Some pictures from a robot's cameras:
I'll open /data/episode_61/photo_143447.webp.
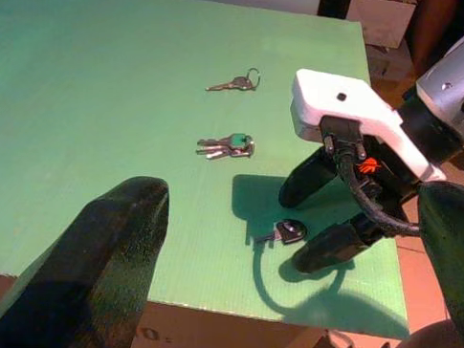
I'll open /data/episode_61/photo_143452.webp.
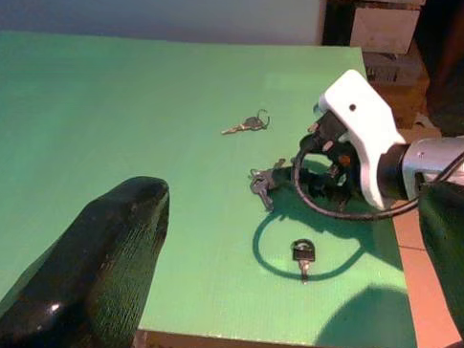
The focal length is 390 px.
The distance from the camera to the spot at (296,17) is 59.6 centimeters.
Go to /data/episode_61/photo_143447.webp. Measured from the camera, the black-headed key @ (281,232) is 30.8 centimeters away.
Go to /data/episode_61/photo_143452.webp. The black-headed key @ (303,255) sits 35.6 centimeters from the camera.
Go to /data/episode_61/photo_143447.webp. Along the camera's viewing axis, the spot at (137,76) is 42.9 centimeters out.
